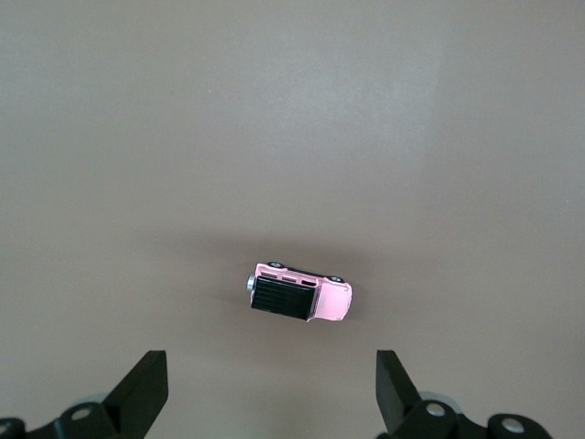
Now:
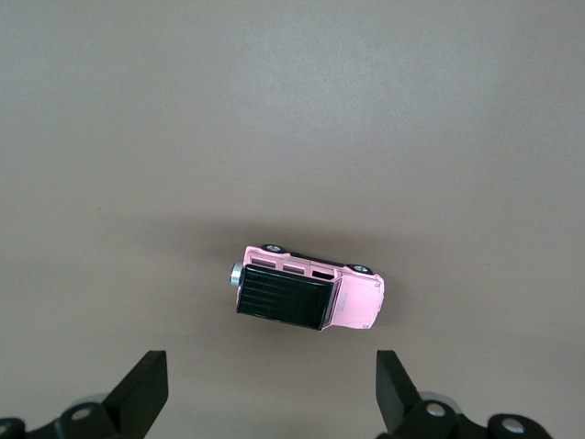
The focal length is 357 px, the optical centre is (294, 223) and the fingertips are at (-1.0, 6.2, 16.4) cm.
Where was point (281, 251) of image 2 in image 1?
[281, 266]
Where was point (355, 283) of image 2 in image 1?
[331, 288]
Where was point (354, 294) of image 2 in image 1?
[330, 296]
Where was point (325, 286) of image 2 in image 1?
[310, 290]
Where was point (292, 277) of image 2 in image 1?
[288, 285]
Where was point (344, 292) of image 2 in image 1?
[323, 295]
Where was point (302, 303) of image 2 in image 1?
[295, 302]
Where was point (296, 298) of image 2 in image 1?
[291, 299]
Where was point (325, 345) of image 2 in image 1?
[311, 332]
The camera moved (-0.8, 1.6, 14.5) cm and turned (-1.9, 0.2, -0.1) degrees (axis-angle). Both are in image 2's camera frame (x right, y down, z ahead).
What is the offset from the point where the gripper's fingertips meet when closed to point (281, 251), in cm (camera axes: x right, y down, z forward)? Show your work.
Match in image 1: (281, 266)
Lens distortion: small
With the camera's turn undone = (281, 266) rotated by (1.9, -0.2, 0.1) degrees = (280, 254)
Disparity in y = 254 - 251 = 3 px, too small to triangulate
Depth ~ 31.0 cm
Right of the camera = (x - centre x) * depth / focal length = (281 - 294) * 31.0 / 357 = -1.1 cm
Down from the camera = (y - centre y) * depth / focal length = (251 - 223) * 31.0 / 357 = 2.4 cm
Offset = (right, down, depth) - fingertips = (-1.1, 2.4, 31.0) - (-1.0, 6.2, 16.4) = (-0.1, -3.8, 14.6) cm
Between the fingers? no
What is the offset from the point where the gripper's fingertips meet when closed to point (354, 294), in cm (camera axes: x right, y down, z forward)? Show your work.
Match in image 1: (330, 296)
Lens distortion: small
With the camera's turn undone = (330, 296) rotated by (1.9, -0.2, 0.1) degrees = (328, 284)
Disparity in x = 328 - 354 = -26 px
Pixels from centre = 328 - 294 = 34 px
Depth = (focal length * move right - pixels from centre * move ahead) / disparity = (357 * (-0.8) - 34 * 14.5) / (-26) = (-285.6 - 493) / (-26) = -778.6 / (-26) = 29.9 cm
Right of the camera = (x - centre x) * depth / focal length = (354 - 294) * 29.9 / 357 = 5.0 cm
Down from the camera = (y - centre y) * depth / focal length = (294 - 223) * 29.9 / 357 = 5.9 cm
Offset = (right, down, depth) - fingertips = (5.0, 5.9, 29.9) - (-1.0, 6.2, 16.4) = (6.0, -0.3, 13.5) cm
Between the fingers? no
